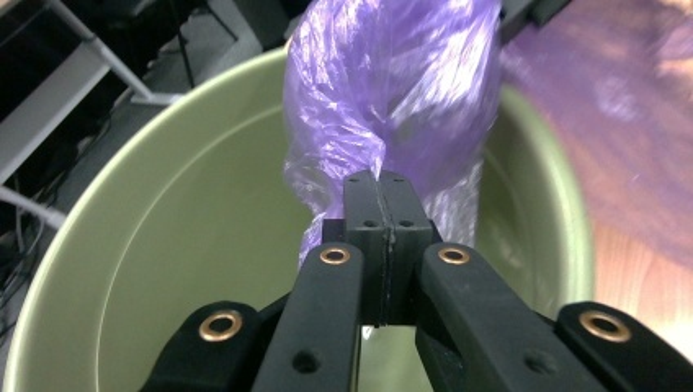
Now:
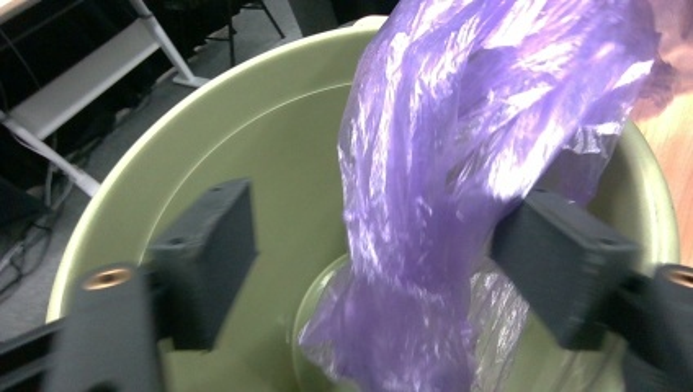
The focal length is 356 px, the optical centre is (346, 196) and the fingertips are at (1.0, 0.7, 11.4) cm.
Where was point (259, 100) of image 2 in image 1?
[200, 136]
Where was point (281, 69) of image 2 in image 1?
[216, 103]
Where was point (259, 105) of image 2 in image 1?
[201, 141]
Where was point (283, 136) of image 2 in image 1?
[232, 166]
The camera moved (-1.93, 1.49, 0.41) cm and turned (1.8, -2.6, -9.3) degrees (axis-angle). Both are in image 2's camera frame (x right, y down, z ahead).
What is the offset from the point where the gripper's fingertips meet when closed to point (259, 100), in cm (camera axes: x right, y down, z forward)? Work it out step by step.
In image 1: (200, 136)
Lens distortion: small
With the camera's turn undone = (200, 136) rotated by (-1.8, 2.6, 9.3) degrees = (230, 127)
Disparity in x = 230 - 259 = -29 px
Pixels from centre = 230 - 346 = -116 px
Depth = (focal length * move right - pixels from centre * move ahead) / disparity = (356 * (-1.93) - (-116) * 0.41) / (-29) = (-687.08 - (-47.56)) / (-29) = -639.52 / (-29) = 22.1 cm
Right of the camera = (x - centre x) * depth / focal length = (259 - 346) * 22.1 / 356 = -5.4 cm
Down from the camera = (y - centre y) * depth / focal length = (100 - 196) * 22.1 / 356 = -6.0 cm
From the fingertips = (right, down, depth) - fingertips = (-5.4, -6.0, 22.1) - (1.0, 0.7, 11.4) = (-6.4, -6.7, 10.7) cm
Would closing now pinch that exact spot? no
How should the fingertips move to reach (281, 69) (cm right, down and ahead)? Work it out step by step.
In image 1: (216, 103)
Lens distortion: small
With the camera's turn undone = (216, 103) rotated by (-1.8, 2.6, 9.3) degrees = (250, 98)
Disparity in x = 250 - 281 = -31 px
Pixels from centre = 250 - 346 = -96 px
Depth = (focal length * move right - pixels from centre * move ahead) / disparity = (356 * (-1.93) - (-96) * 0.41) / (-31) = (-687.08 - (-39.36)) / (-31) = -647.72 / (-31) = 20.9 cm
Right of the camera = (x - centre x) * depth / focal length = (281 - 346) * 20.9 / 356 = -3.8 cm
Down from the camera = (y - centre y) * depth / focal length = (69 - 196) * 20.9 / 356 = -7.5 cm
From the fingertips = (right, down, depth) - fingertips = (-3.8, -7.5, 20.9) - (1.0, 0.7, 11.4) = (-4.8, -8.2, 9.5) cm
Would closing now pinch that exact spot? no
